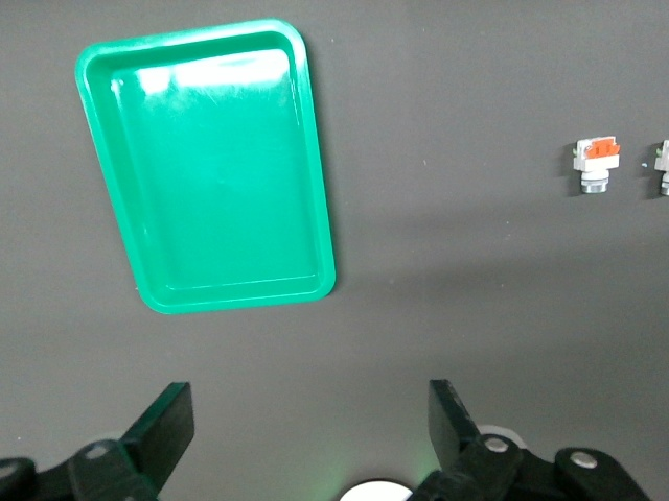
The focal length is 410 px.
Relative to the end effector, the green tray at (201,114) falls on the left.
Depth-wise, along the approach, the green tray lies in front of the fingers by 0.345 meters.
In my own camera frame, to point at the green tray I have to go up.
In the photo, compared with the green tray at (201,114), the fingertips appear lower.
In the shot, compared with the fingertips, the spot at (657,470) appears lower.
